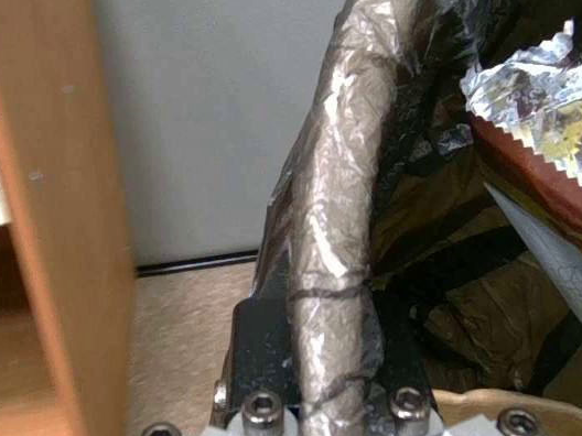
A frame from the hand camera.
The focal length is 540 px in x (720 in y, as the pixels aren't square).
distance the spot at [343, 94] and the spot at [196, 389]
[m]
Approx. 0.509 m.
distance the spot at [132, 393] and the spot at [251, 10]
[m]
Approx. 0.343 m.
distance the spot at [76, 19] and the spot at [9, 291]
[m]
Approx. 0.265 m.
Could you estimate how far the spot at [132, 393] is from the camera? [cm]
Approx. 59.9 cm.
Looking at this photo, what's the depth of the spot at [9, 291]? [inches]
Approx. 24.4 in.
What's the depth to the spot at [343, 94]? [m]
Approx. 0.126 m.
